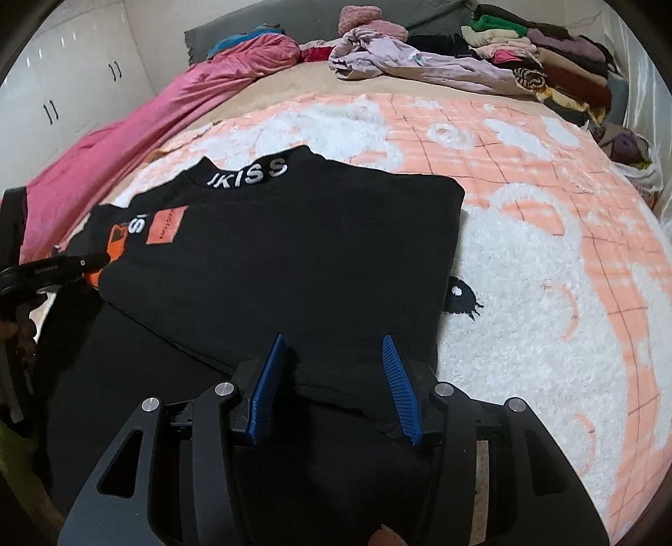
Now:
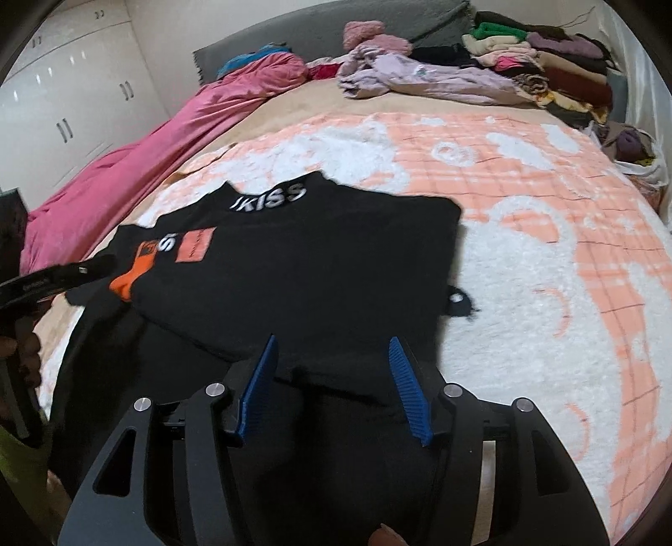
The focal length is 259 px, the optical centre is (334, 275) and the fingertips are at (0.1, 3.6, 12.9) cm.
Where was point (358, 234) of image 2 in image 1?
[347, 213]
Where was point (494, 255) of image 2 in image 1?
[498, 245]
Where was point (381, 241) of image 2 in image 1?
[374, 222]
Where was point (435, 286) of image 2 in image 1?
[435, 275]
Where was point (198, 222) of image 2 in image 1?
[172, 201]
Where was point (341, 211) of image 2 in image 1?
[329, 188]
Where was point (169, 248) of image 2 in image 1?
[139, 229]
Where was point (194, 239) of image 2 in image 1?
[164, 218]
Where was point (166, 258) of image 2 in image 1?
[137, 241]
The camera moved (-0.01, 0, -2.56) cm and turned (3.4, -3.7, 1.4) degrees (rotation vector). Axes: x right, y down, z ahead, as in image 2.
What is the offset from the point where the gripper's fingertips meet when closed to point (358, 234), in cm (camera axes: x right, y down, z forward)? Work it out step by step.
Same point in image 1: (347, 213)
Lens distortion: small
Without the rotation = (347, 213) rotated by (-3.4, 3.7, -1.4) degrees = (362, 228)
Parallax in y = 228 - 234 = -6 px, too small to triangulate
Estimated depth ≈ 20.0 cm
Right of the camera = (x - centre x) · depth / focal length = (358 - 334) · 20.0 / 259 = 1.9 cm
Down from the camera = (y - centre y) · depth / focal length = (234 - 275) · 20.0 / 259 = -3.2 cm
From the fingertips = (right, down, depth) - fingertips = (1.9, -3.2, 20.0) - (0.1, 3.6, 12.9) = (1.8, -6.8, 7.1) cm
If I closed now, would that point be between the fingertips? no
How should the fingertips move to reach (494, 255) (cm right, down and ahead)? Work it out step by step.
Same point in image 1: (498, 245)
Lens distortion: large, but it mostly cancels out here
Without the rotation = (498, 245) rotated by (-3.4, 3.7, -1.4) degrees = (521, 255)
Parallax in x = 521 - 494 = 27 px
Pixels from centre = 521 - 334 = 187 px
Depth = (focal length · move right - pixels from centre · move ahead) / parallax = (259 · (-0.01) - 187 · (-2.56)) / 27 = (-2.59 - (-478.72)) / 27 = 476.13 / 27 = 17.6 cm
Right of the camera ≈ 12.8 cm
Down from the camera ≈ -1.6 cm
From the fingertips = (right, down, depth) - fingertips = (12.8, -1.6, 17.6) - (0.1, 3.6, 12.9) = (12.7, -5.2, 4.7) cm
If I closed now, would that point be between the fingertips? no
